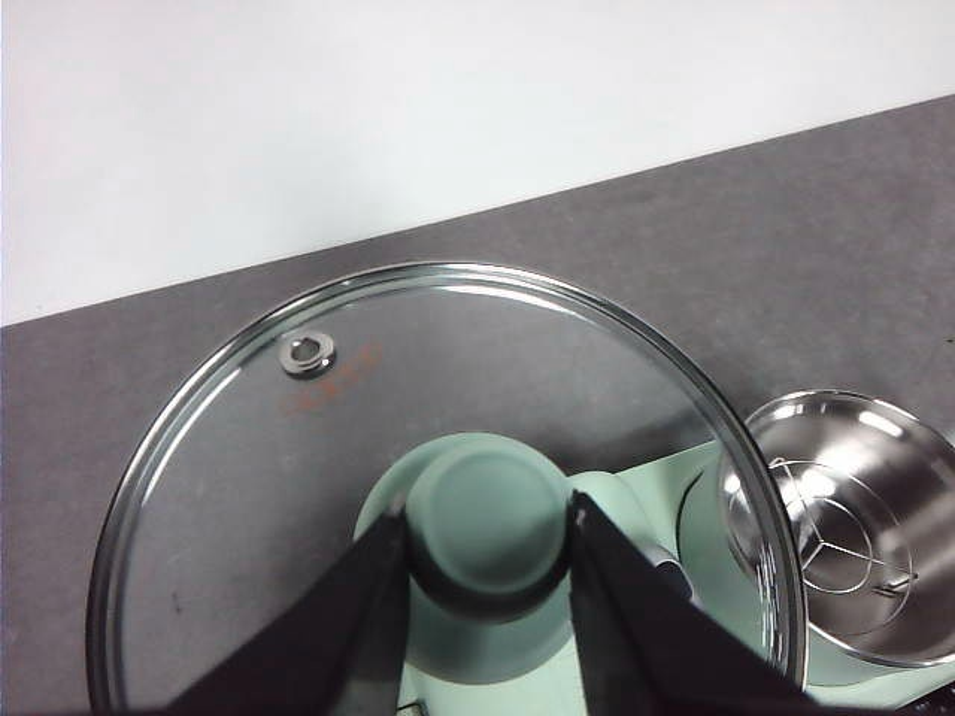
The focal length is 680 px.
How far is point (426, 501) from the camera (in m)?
0.11
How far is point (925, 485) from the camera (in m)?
0.42
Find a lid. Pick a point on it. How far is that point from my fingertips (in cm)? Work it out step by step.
Where the fingertips would meet: at (494, 521), depth ≈ 12.3 cm
Lid: at (317, 416), depth ≈ 17.9 cm
Ahead = object depth − fingertip depth = 17.9 − 12.3 = 5.6 cm
Right of the fingertips ≈ -4.6 cm
Down from the fingertips ≈ -1.4 cm
Distance = √(ahead² + right² + down²) = √(5.6² + (-4.6)² + (-1.4)²) = 7.4 cm
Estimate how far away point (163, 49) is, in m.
0.44
